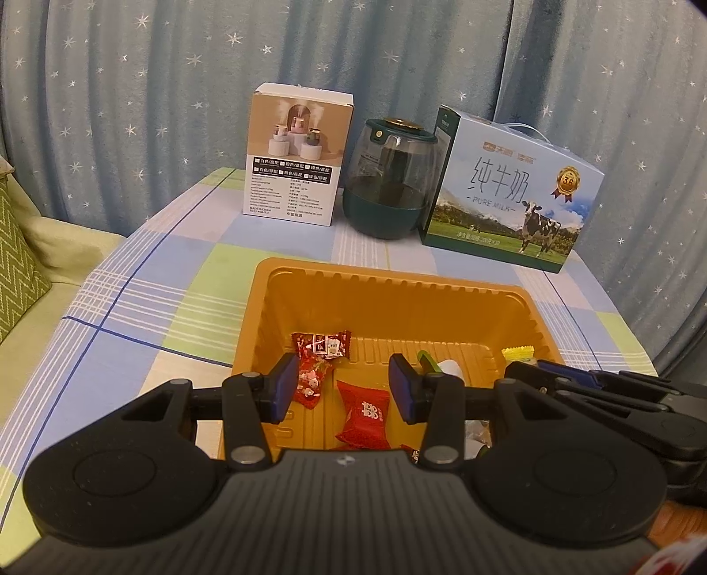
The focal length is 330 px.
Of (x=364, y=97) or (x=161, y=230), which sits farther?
(x=364, y=97)

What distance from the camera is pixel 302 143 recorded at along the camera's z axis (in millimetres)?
414

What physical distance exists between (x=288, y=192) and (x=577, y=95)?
0.636 metres

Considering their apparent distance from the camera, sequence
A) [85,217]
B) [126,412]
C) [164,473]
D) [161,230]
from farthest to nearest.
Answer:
1. [85,217]
2. [161,230]
3. [126,412]
4. [164,473]

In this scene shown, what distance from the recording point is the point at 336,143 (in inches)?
16.39

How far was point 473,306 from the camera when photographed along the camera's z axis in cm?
31.4

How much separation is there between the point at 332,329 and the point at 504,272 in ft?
1.051

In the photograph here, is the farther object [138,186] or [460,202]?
[138,186]

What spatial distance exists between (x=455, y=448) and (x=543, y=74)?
70.0 centimetres

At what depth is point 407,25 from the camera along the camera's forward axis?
514mm

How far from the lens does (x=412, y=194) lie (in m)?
0.439

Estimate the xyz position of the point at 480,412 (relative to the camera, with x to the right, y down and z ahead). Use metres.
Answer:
(0.042, 0.041, 0.091)

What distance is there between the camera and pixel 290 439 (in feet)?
0.753

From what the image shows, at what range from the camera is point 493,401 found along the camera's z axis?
3.45 inches

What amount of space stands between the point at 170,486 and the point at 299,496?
0.080 ft

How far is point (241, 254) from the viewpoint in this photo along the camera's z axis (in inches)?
15.74

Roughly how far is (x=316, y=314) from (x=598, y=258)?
0.825 metres

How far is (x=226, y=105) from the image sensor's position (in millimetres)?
585

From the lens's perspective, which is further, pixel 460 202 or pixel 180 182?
pixel 180 182

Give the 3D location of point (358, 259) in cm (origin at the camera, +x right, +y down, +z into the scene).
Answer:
(1.8, -2.7, 43.7)

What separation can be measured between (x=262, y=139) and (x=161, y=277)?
224 mm

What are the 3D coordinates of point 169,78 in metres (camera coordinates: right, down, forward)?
(-0.381, -0.440, 0.544)

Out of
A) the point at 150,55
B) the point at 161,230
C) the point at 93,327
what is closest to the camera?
the point at 93,327
